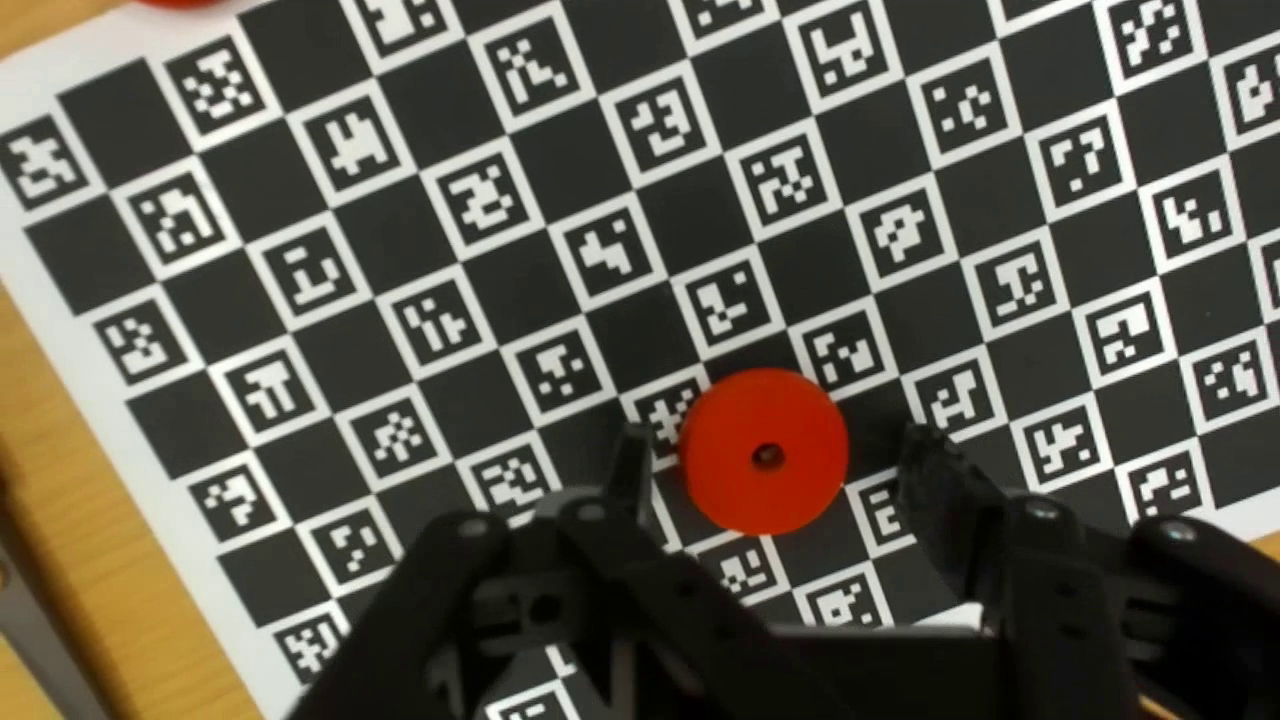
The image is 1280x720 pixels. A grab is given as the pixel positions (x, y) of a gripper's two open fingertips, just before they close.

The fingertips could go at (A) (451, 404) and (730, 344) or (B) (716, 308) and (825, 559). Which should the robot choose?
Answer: B

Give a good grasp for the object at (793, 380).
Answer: [[642, 506], [875, 378]]

